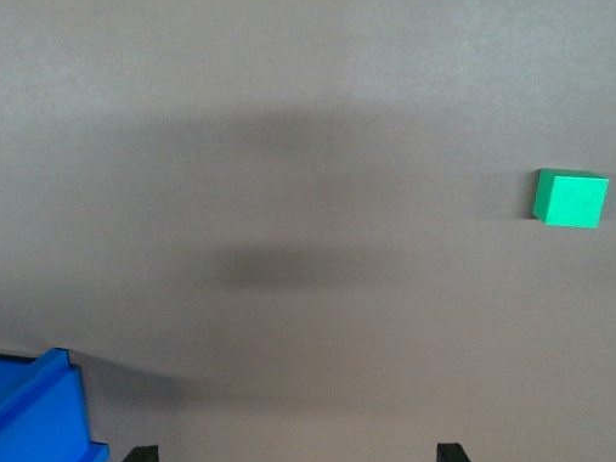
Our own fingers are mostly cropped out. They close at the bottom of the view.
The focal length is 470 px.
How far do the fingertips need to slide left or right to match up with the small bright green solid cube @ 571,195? 17.9 centimeters right.
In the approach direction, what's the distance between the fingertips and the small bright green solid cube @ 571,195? About 17.0 centimeters.
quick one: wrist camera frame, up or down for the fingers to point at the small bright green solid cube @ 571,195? Up.
